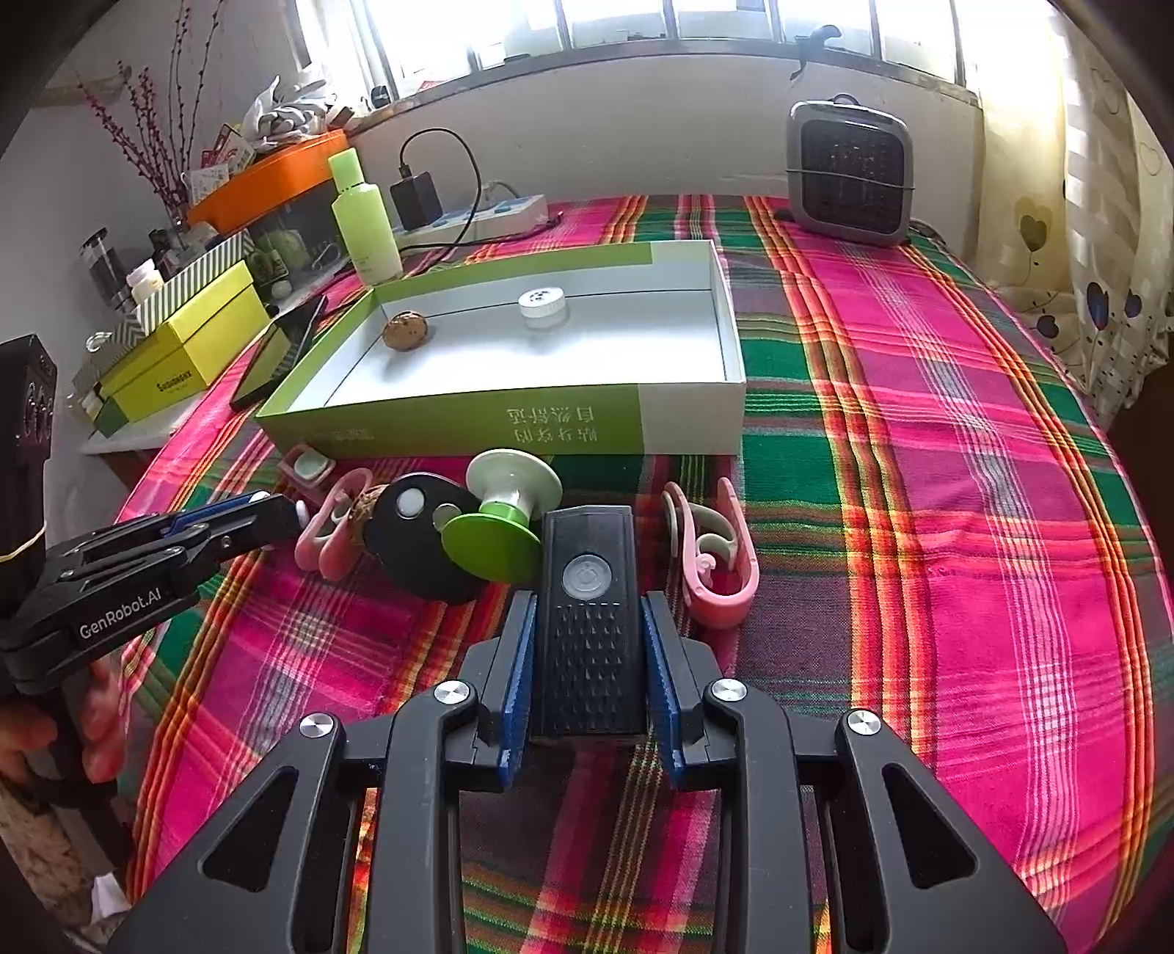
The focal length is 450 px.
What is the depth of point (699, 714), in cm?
7.3
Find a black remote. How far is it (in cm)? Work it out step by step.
Pixel: (591, 616)
Opposite edges: (535, 623), (642, 622)
Size in pixels = sqrt((642 - 535)^2 + (623 - 622)^2) = 107 px
True size ≈ 2.7 cm
Distance from the camera = focal length * true size / size in pixels = 450 * 2.7 / 107 = 11.4 cm
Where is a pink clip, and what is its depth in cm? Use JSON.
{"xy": [711, 566], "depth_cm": 12.5}
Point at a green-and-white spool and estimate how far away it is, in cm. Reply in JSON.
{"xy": [500, 514], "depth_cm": 13.6}
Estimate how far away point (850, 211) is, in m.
0.284
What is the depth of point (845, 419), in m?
0.170
